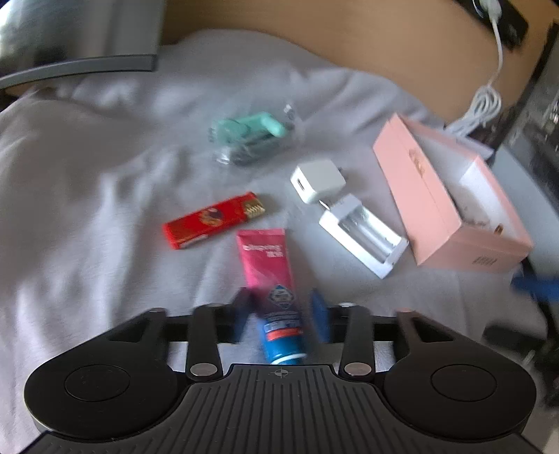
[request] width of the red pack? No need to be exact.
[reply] about 23 millimetres
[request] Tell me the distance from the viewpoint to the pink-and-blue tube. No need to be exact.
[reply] about 154 millimetres
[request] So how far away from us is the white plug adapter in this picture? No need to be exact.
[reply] about 234 millimetres
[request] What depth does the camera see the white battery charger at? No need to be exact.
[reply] about 234 millimetres
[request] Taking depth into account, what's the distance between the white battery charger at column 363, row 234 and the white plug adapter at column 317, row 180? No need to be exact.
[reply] about 65 millimetres
